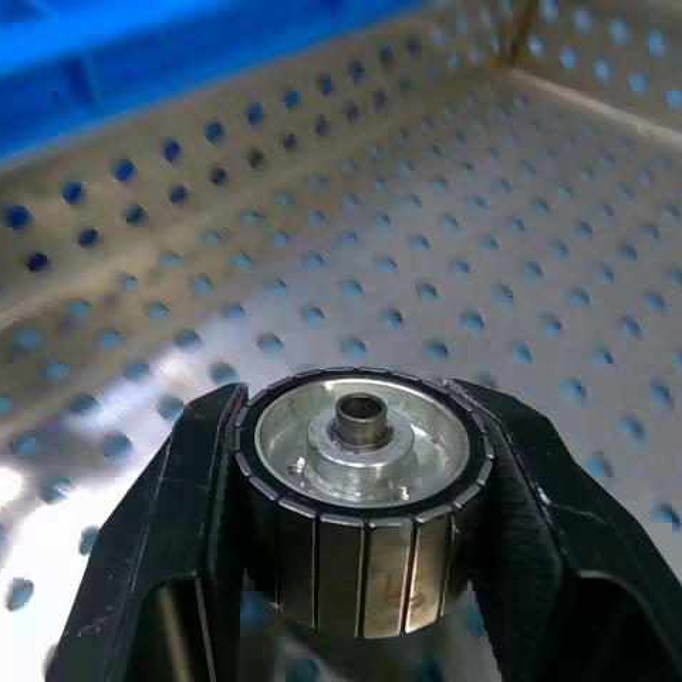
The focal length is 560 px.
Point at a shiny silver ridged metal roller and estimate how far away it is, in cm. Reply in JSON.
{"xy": [365, 465], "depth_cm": 7.2}
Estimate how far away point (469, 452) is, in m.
0.074
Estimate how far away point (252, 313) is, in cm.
15.9
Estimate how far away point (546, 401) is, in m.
0.142
